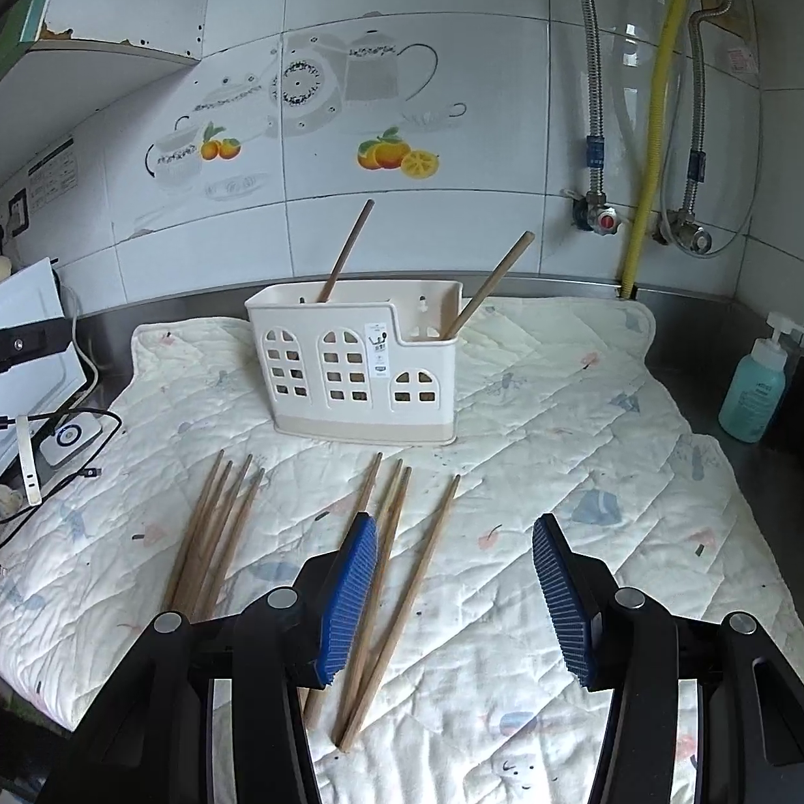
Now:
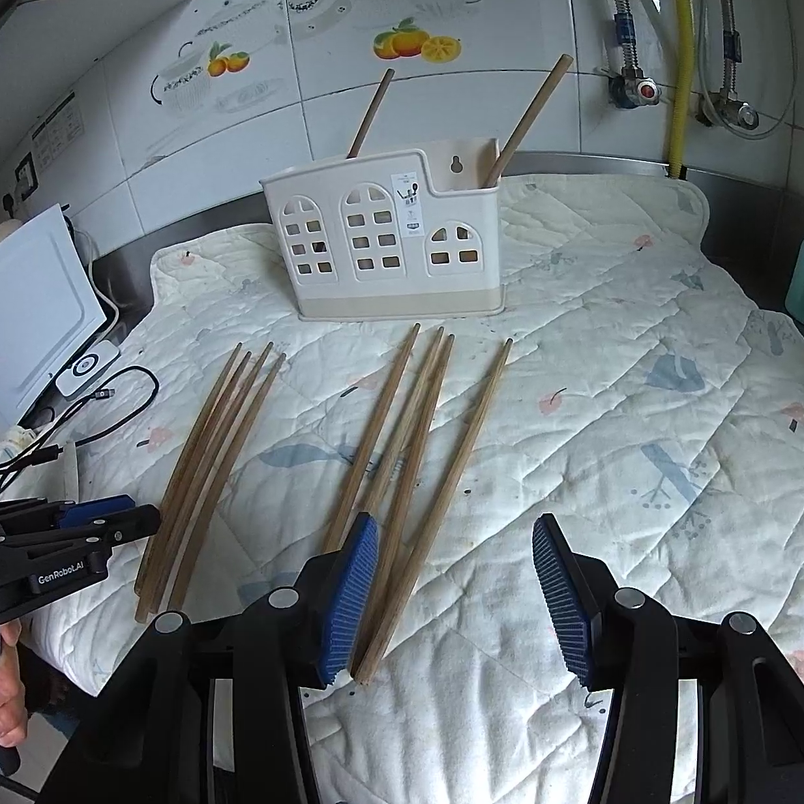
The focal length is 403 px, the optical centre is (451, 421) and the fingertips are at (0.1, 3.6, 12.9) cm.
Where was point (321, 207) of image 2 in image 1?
[300, 341]
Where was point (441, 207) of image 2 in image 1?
[406, 355]
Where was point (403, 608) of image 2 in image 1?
[372, 699]
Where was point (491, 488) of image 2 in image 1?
[437, 611]
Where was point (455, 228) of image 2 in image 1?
[417, 373]
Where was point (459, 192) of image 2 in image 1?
[422, 343]
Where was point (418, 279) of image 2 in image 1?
[382, 412]
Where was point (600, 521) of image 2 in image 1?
[520, 639]
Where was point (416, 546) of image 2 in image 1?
[381, 654]
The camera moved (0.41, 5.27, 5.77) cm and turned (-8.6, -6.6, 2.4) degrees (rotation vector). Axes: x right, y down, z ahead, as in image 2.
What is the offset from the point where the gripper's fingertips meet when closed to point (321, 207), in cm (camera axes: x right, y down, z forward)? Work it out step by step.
Match in image 1: (300, 341)
Lens distortion: too large to triangulate
Estimated depth ≈ 27.1 cm
Right of the camera ≈ -10.2 cm
Down from the camera ≈ -16.8 cm
Offset = (right, down, depth) - fingertips = (-10.2, -16.8, 27.1) - (0.1, 3.6, 12.9) = (-10.3, -20.4, 14.2) cm
Between the fingers? no
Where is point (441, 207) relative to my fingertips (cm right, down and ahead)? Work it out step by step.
Match in image 1: (406, 355)
Lens distortion: too large to triangulate
Estimated depth ≈ 26.4 cm
Right of the camera ≈ -0.7 cm
Down from the camera ≈ -15.6 cm
Offset = (right, down, depth) - fingertips = (-0.7, -15.6, 26.4) - (0.1, 3.6, 12.9) = (-0.8, -19.2, 13.5) cm
Between the fingers? no
